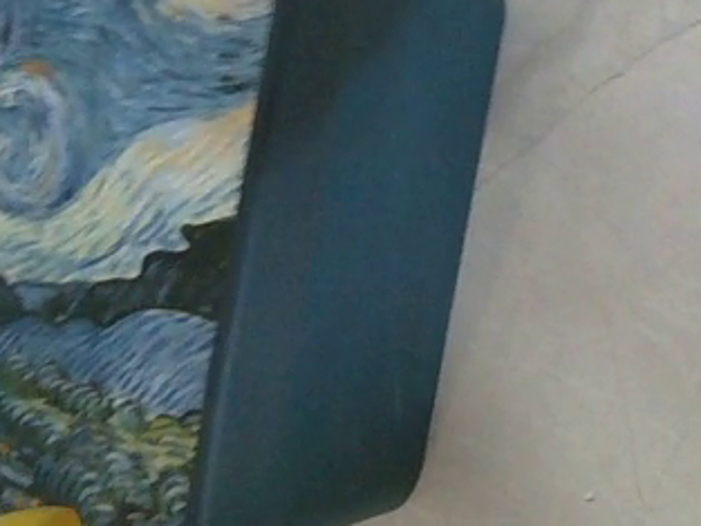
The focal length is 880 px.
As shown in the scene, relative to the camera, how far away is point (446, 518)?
19.1 centimetres

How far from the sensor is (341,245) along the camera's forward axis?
0.489 feet

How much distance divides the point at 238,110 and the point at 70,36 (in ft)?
0.132

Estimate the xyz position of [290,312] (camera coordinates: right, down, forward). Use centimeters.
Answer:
(-0.9, 0.8, 14.1)

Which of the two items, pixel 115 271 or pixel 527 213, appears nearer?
pixel 115 271

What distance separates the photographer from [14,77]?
15.8 centimetres

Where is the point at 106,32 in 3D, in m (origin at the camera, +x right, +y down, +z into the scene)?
(-0.040, -0.038, 0.146)

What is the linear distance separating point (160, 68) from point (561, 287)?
3.57 inches

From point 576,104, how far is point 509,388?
6.1 cm

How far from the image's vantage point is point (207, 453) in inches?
5.19

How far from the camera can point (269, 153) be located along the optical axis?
12.9 cm

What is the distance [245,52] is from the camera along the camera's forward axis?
130mm

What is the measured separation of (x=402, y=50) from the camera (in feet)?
0.503

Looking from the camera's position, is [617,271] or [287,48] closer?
[287,48]

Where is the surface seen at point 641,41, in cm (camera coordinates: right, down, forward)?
(5.9, -4.5, 17.2)

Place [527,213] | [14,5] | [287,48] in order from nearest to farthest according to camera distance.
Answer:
1. [287,48]
2. [14,5]
3. [527,213]

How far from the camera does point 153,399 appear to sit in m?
0.136

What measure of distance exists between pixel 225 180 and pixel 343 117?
0.078ft

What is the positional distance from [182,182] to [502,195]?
3.07 inches

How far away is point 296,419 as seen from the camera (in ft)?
0.485

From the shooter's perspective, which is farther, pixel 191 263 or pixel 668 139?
pixel 668 139

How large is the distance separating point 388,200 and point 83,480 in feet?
0.225

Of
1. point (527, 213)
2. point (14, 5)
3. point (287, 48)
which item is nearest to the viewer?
point (287, 48)
